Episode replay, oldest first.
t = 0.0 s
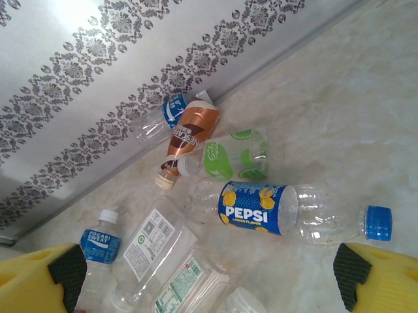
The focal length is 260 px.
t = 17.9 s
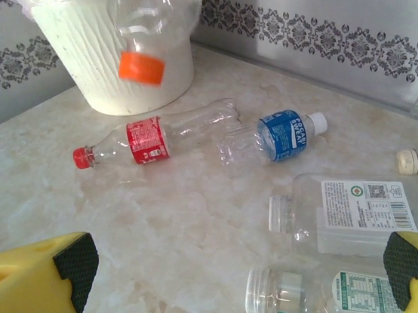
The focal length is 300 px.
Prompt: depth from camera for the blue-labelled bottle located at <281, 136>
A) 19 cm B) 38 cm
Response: B

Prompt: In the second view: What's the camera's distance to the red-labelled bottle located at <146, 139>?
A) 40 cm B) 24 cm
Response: A

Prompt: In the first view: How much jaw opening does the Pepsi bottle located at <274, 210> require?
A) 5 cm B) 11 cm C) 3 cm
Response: A

